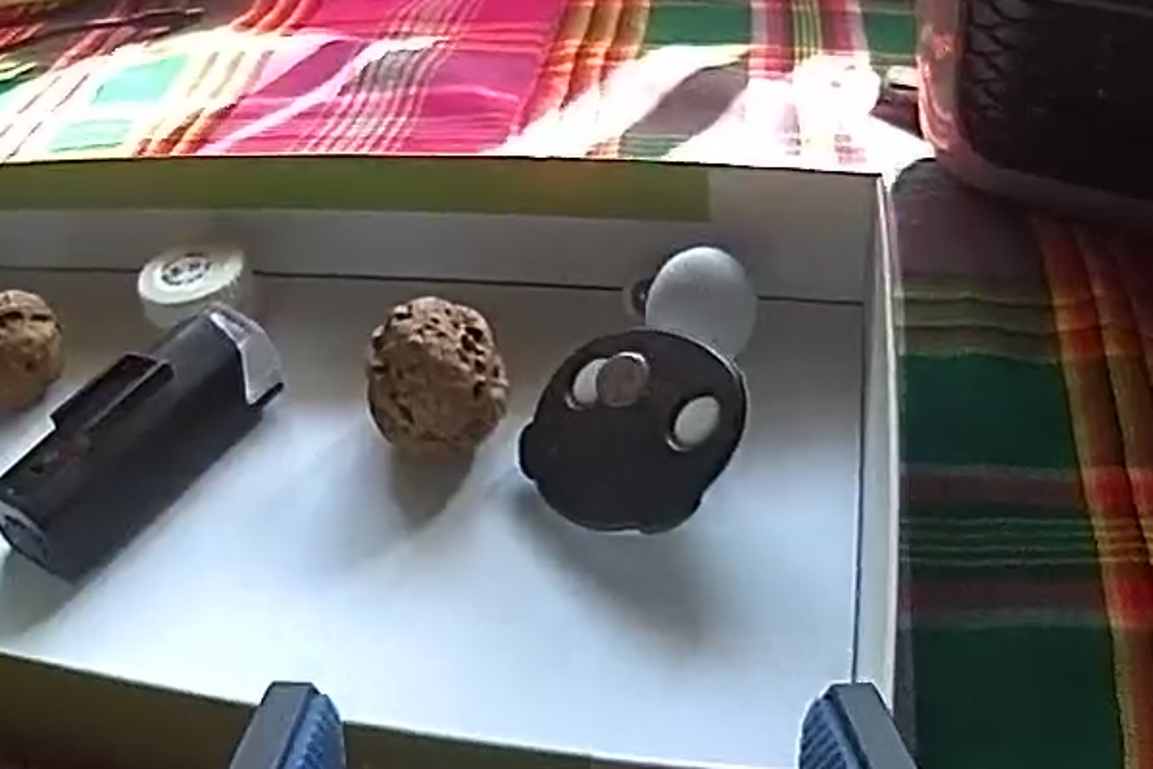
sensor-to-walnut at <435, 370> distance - 22.0 cm
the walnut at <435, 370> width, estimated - 2.7 cm
